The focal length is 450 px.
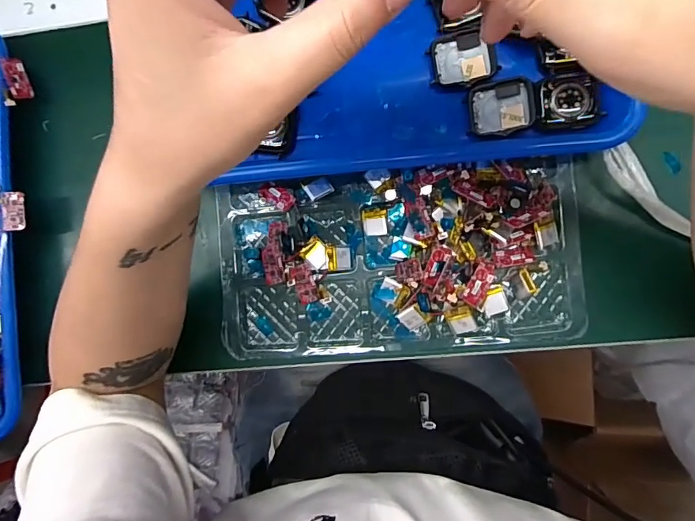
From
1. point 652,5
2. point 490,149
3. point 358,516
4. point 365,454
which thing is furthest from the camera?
point 365,454

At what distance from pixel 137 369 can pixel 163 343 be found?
21mm

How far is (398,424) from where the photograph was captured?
0.40 m

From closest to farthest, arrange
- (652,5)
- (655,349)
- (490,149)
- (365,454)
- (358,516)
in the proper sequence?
(652,5) < (358,516) < (490,149) < (365,454) < (655,349)

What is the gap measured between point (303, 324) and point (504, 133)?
201mm

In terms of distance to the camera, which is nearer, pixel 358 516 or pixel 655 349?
pixel 358 516

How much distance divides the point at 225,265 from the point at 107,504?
170mm

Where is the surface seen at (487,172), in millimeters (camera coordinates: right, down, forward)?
(99, -62, 315)

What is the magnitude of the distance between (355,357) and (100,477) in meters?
0.17

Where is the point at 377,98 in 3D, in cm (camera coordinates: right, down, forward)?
(2.2, -11.8, 32.5)

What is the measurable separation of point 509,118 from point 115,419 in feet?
1.03

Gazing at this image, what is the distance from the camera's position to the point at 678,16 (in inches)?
4.53

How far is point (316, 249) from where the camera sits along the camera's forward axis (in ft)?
1.09

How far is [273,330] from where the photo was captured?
354mm

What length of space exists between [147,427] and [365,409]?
0.656 ft

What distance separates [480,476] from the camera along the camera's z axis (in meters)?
0.36

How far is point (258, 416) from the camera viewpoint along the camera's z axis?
52.4 centimetres

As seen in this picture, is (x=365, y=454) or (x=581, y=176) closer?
(x=581, y=176)

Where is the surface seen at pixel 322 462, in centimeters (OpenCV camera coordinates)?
(-2.1, 17.0, 37.5)

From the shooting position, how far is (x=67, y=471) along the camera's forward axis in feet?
0.79

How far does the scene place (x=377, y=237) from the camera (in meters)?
0.34

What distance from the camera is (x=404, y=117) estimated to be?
327 millimetres

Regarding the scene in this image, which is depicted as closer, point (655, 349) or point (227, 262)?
point (227, 262)
